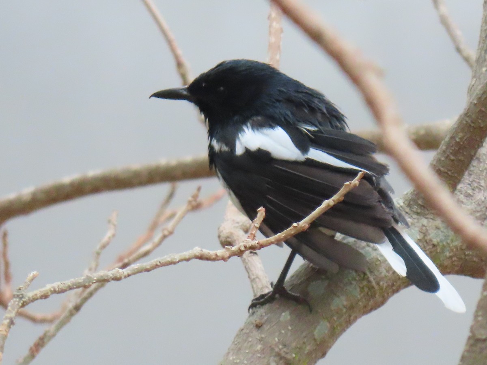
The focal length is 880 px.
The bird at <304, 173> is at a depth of 18.0 inches.
